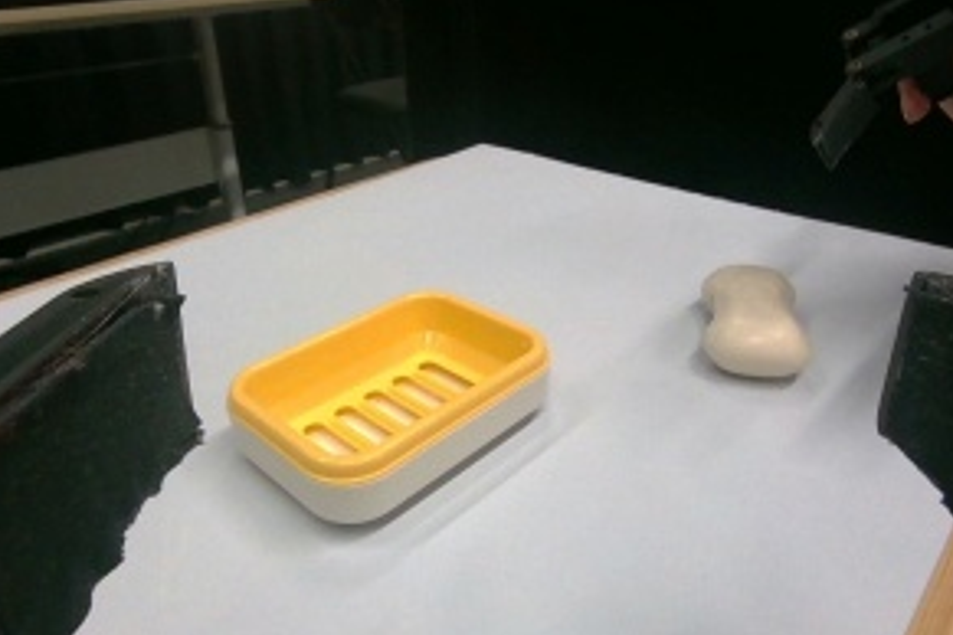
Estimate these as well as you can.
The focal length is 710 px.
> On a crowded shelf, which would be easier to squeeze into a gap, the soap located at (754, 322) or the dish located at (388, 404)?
the soap
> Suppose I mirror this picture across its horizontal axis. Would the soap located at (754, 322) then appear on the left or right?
right
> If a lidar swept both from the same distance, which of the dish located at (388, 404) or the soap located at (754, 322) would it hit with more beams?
the dish
